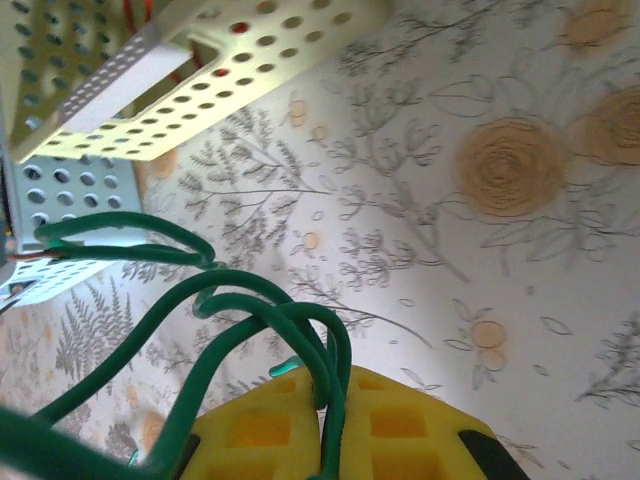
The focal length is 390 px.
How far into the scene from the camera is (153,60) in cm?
14.1

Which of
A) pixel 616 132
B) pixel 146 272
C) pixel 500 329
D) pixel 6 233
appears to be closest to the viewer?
pixel 616 132

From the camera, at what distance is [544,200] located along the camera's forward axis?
0.14 m

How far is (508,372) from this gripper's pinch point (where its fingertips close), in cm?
9.2

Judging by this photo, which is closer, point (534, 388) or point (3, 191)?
point (534, 388)

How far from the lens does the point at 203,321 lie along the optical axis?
251 millimetres

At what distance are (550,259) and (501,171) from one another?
3.7cm

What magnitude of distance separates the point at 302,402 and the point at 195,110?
18.3cm

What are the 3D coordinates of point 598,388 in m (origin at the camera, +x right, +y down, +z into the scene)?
(0.096, 0.052, 0.134)

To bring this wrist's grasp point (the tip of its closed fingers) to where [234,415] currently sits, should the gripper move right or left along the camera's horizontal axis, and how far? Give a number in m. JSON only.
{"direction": "left", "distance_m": 0.017}

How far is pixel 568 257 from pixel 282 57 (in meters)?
0.15

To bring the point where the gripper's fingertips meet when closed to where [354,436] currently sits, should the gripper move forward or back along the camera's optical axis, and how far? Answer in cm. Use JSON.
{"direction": "back", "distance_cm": 3.0}

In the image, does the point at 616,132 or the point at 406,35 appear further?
the point at 406,35

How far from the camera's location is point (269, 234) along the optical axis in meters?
0.22

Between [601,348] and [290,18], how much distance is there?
0.17 metres

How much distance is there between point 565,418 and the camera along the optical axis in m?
0.14

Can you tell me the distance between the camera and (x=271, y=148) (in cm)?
21.5

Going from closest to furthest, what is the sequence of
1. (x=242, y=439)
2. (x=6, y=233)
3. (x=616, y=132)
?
(x=242, y=439)
(x=616, y=132)
(x=6, y=233)

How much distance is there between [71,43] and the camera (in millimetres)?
250

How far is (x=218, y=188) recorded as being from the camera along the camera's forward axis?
240 mm

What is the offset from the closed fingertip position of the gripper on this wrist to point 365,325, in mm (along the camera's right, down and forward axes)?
(19, 5, 92)

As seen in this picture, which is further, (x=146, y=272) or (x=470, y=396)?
(x=146, y=272)

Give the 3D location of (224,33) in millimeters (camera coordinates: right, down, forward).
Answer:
(-37, -78, 147)

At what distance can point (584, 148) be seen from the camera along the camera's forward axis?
0.441 feet

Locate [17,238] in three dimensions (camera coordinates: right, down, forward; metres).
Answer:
(-0.164, -0.001, 0.207)

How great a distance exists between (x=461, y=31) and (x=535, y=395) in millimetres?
145

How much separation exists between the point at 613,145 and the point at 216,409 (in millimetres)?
145
